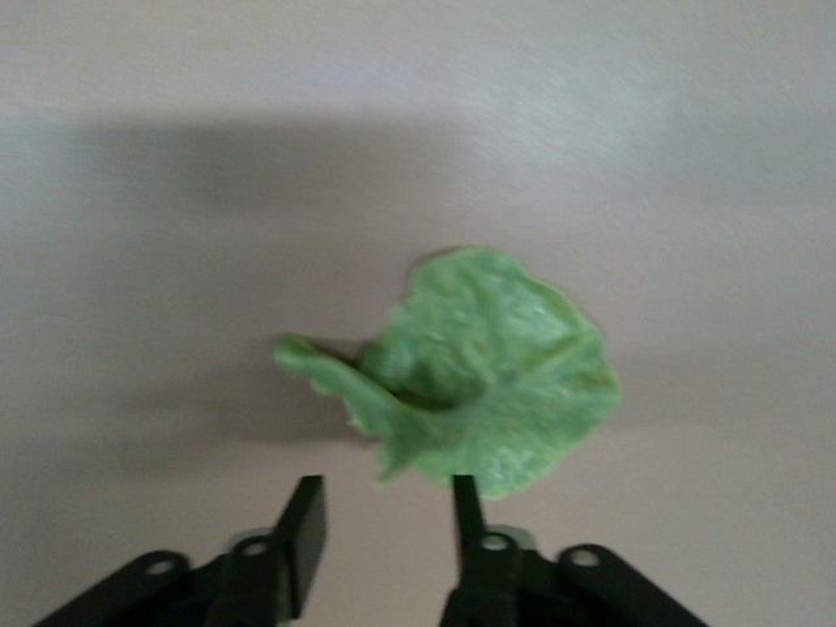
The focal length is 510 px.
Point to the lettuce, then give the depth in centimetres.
(483, 392), 20.9 cm

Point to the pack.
The camera can't see the pack from here.

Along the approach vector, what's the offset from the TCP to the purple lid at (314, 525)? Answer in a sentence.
I don't see a purple lid.

